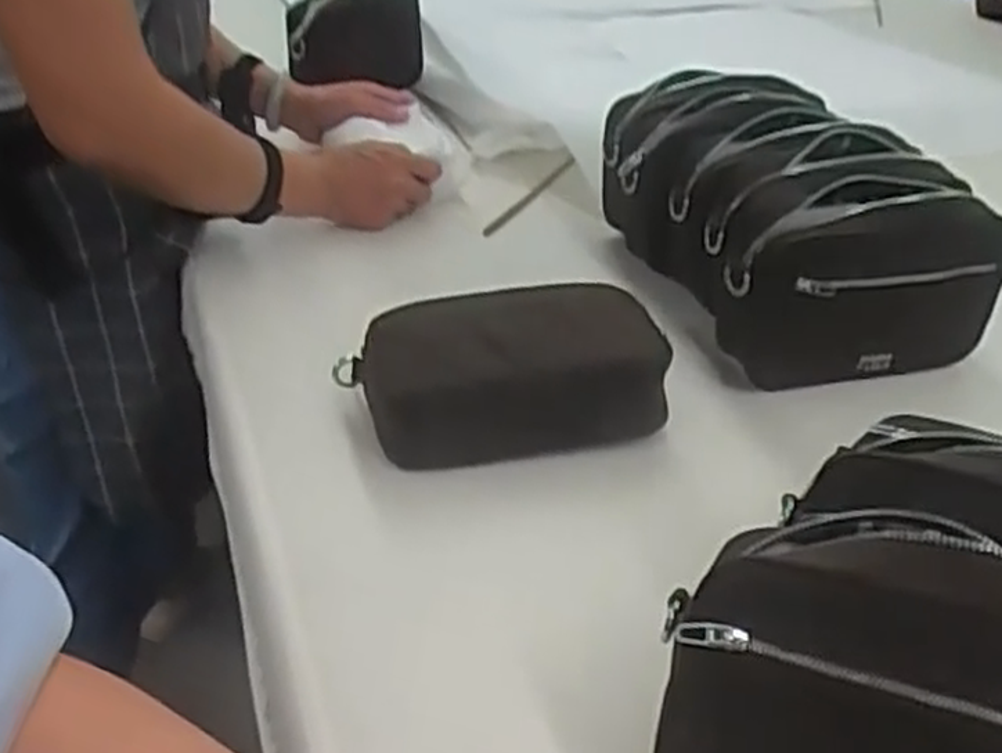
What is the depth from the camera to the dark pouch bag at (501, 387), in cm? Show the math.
Edge pixels: (337, 383), (665, 335)
Physical size parallel to the image plane ≈ 22.4 cm
Size in pixels = √((665 − 337)² + (383 − 335)²) = 331 px
Focal length ≈ 1050 px
Distance from the camera = focal length × physical size ÷ size in pixels = 1050 × 22.4 ÷ 331 = 71.1 cm
